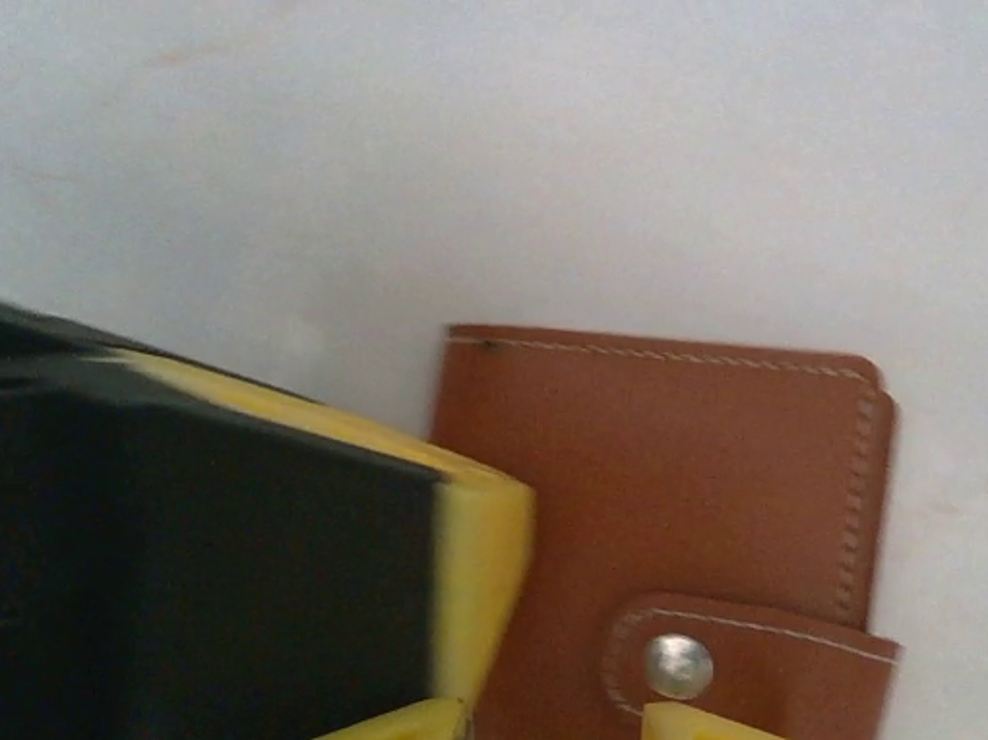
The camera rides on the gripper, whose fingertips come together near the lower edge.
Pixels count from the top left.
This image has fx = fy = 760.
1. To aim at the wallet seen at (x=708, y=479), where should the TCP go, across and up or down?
24 millimeters right, then 16 millimeters up.
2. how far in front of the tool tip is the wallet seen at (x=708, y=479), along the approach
Approx. 39 millimeters.
